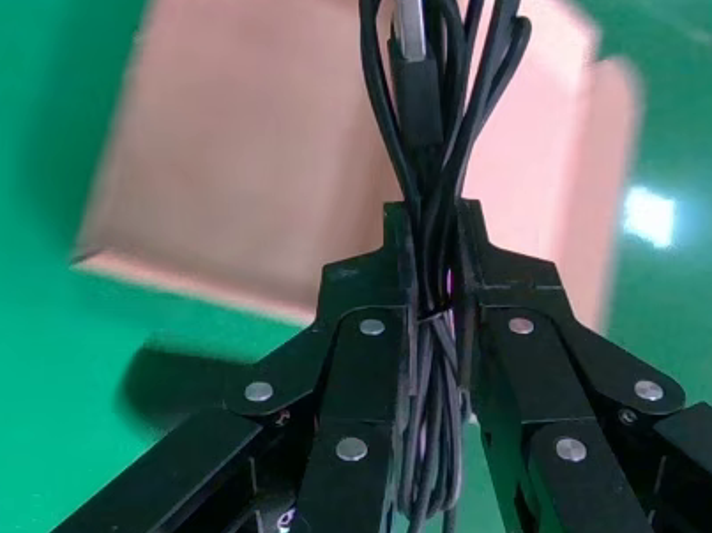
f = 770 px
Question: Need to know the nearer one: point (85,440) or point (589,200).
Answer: Point (85,440)

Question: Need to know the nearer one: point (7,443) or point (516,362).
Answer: Point (516,362)

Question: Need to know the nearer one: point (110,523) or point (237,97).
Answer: Point (110,523)

